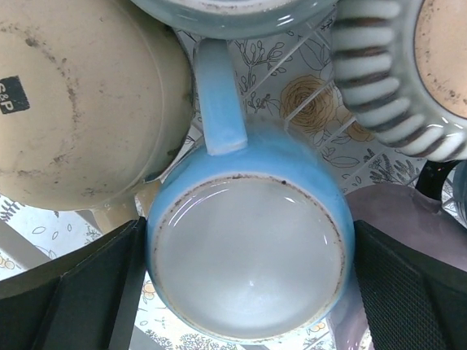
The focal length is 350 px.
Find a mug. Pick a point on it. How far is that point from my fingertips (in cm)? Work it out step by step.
Where the fingertips would meet: at (249, 223), depth ≈ 14.9 cm
Mug: at (249, 245), depth ≈ 11.7 cm
Forward = object depth − fingertip depth = 11.7 − 14.9 = -3.2 cm
Right of the fingertips ≈ 0.0 cm
Down from the fingertips ≈ 0.3 cm
Straight-line distance = √(forward² + right² + down²) = √((-3.2)² + 0.0² + 0.3²) = 3.2 cm
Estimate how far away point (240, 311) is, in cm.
12.3
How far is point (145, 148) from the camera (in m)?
0.132
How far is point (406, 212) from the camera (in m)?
0.163
